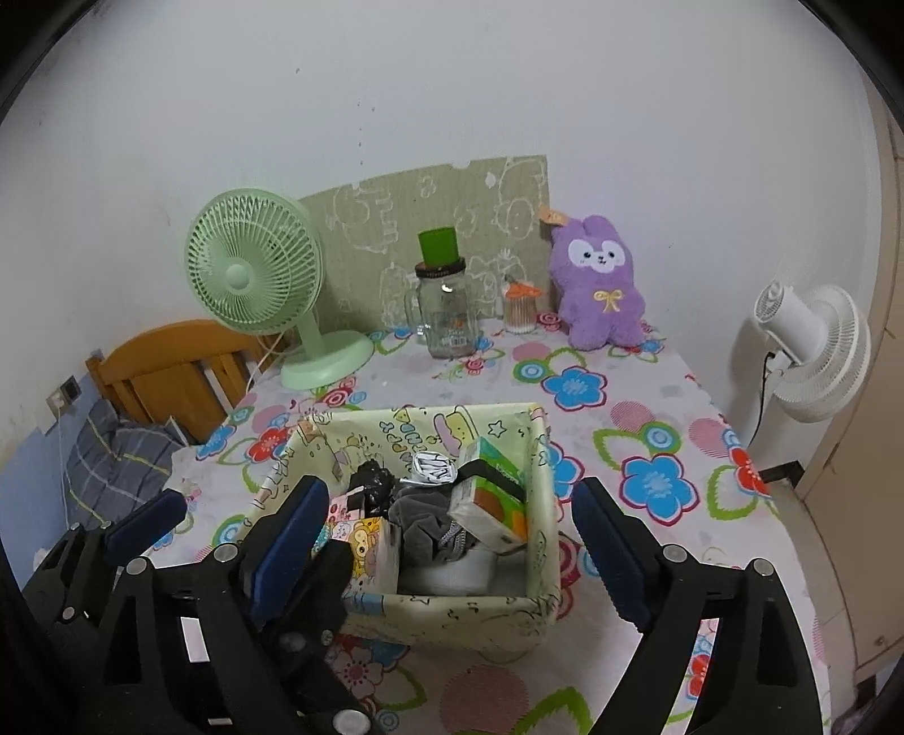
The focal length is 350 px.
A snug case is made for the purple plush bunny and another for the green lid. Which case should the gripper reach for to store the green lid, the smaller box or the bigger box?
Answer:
the smaller box
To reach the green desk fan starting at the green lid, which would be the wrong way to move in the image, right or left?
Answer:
right
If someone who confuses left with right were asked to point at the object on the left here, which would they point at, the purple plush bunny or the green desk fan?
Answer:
the purple plush bunny
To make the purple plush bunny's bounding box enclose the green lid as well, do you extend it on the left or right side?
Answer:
left
